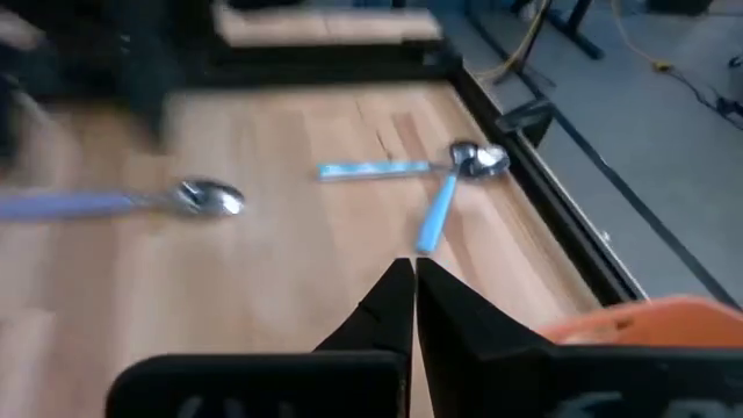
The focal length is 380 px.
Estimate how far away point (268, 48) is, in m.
0.431
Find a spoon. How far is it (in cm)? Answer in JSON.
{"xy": [202, 197], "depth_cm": 28.9}
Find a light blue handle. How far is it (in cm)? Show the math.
Location: (377, 168)
Edges: (318, 172), (430, 166)
Size in pixels = sqrt((430 - 318)**2 + (172 - 166)**2) = 112 px
Real size ~ 10.4 cm
Distance from the camera = focal length * real size / size in pixels = 380 * 10.4 / 112 = 35.3 cm
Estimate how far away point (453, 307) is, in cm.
7.3
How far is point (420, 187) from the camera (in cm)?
33.8
